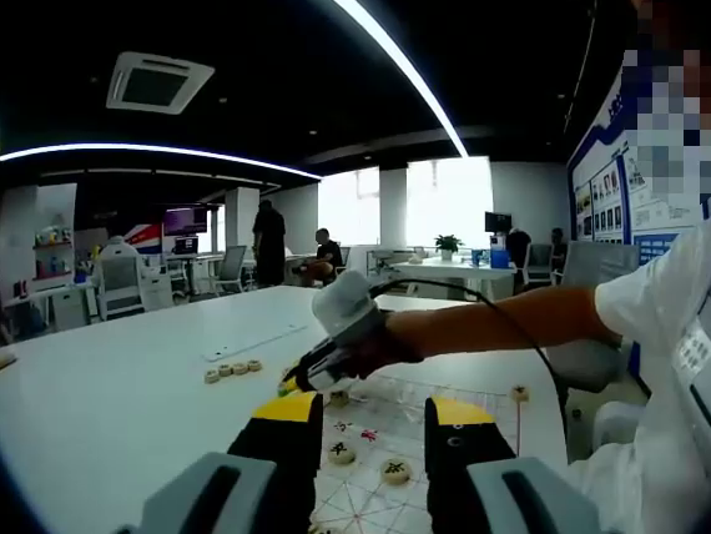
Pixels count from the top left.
i need the depth for the surface at (235,170)
Tell me briefly. Looks like 507 cm.
Please tell me the depth of the surface at (447,250) as seen from the camera. Tell me briefly. It's 319 cm away.
Let me know the depth of the surface at (146,233). Tell me briefly. I'd estimate 443 cm.
I want to know how far the surface at (353,454) is from the camera. Tell me briefly. It's 22 cm away.
How far does the camera sit from the surface at (504,205)? Tell me briefly. Roughly 400 cm from the viewpoint.
